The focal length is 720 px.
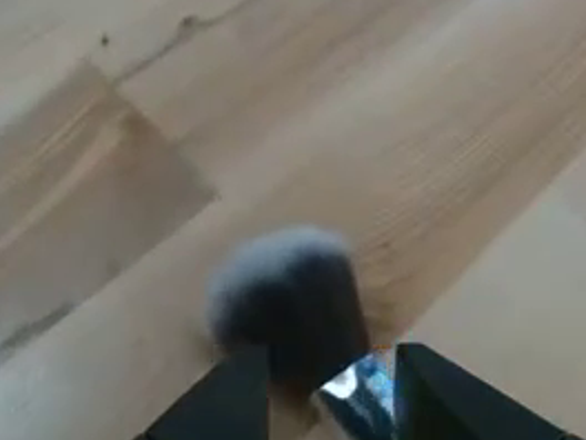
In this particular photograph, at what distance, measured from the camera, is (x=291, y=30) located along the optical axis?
0.539ft

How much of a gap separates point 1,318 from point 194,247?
0.119ft

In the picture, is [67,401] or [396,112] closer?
[67,401]

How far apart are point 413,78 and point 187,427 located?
0.113 meters

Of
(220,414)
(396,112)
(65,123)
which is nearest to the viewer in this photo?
(220,414)

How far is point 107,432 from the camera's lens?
0.383 feet

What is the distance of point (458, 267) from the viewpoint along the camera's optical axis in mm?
147

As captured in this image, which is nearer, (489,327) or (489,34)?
(489,327)

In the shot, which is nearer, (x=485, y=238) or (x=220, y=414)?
(x=220, y=414)

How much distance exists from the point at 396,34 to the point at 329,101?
27 mm

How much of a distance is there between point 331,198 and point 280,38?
40mm

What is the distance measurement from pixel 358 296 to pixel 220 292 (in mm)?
27

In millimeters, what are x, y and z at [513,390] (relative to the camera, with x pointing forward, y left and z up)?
(138, -42, -33)

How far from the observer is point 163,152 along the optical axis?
0.142 metres

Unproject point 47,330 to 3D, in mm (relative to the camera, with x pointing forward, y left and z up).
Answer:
(122, 42, -19)

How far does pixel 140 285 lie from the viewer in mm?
129

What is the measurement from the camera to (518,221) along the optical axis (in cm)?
15.6

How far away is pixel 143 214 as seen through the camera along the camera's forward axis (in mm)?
136

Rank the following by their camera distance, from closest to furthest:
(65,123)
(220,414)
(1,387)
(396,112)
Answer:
1. (220,414)
2. (1,387)
3. (65,123)
4. (396,112)

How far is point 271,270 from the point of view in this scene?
0.135 meters

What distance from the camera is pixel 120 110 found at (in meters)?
0.144

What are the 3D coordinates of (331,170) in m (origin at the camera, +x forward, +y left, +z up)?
(0.150, -0.008, 0.010)

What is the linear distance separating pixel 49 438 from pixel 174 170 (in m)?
0.055
